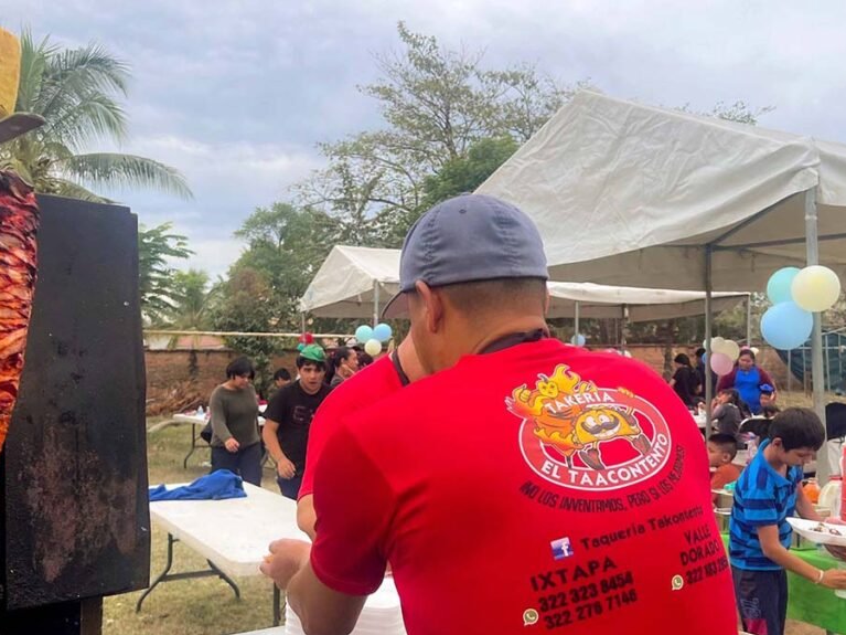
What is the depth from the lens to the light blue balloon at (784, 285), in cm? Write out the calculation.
Opposite edges: (782, 267), (782, 302)
Physical size parallel to the image plane ≈ 25.6 cm
Apparent size = 302 - 267 = 35 px
Focal length ≈ 760 px
Distance from the camera = focal length · physical size / apparent size = 760 · 25.6 / 35 = 555.9 cm
